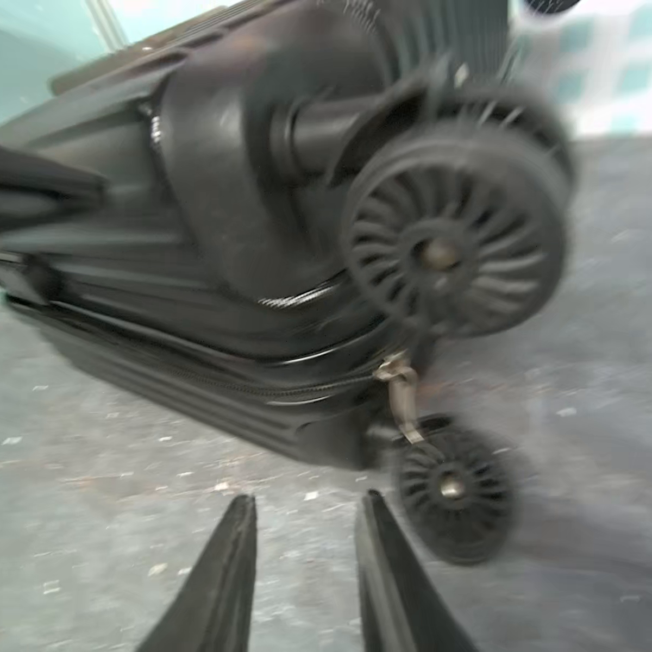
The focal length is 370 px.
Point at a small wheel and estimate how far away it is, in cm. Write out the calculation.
Location: (451, 478)
Edge pixels: (413, 527), (498, 459)
Apparent size = √((498 − 413)² + (527 − 459)²) = 109 px
Actual size ≈ 5.6 cm
Depth = focal length × actual size ÷ apparent size = 370 × 5.6 ÷ 109 = 19.0 cm
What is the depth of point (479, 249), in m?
0.089
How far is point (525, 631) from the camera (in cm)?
16.0
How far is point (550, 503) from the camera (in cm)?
19.0
